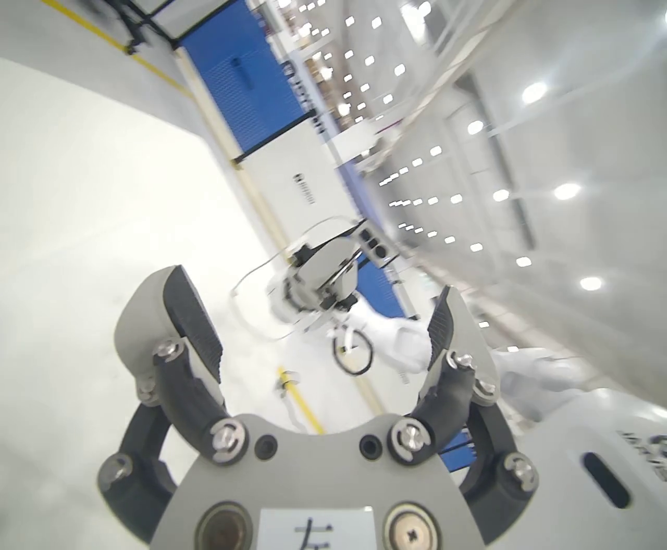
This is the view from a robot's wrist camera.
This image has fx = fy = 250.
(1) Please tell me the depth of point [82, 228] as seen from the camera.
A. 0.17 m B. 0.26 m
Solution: B
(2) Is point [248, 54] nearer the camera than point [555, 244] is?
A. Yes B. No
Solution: A
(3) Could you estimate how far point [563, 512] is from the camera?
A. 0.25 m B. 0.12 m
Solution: A
